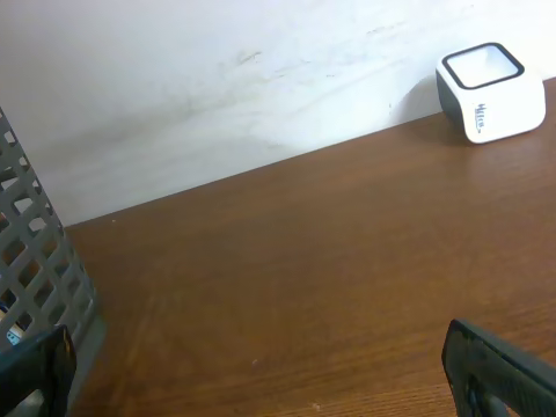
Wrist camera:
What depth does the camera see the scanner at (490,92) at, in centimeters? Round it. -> Roughly 45 centimeters.
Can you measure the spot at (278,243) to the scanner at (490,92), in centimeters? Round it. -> 31 centimeters or so.
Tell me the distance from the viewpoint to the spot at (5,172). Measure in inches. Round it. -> Roughly 12 inches.
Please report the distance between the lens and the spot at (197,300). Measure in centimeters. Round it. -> It's 40 centimeters away.
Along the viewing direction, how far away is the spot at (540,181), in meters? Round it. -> Depth: 0.39 meters.
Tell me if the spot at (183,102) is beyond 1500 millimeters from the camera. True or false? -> false
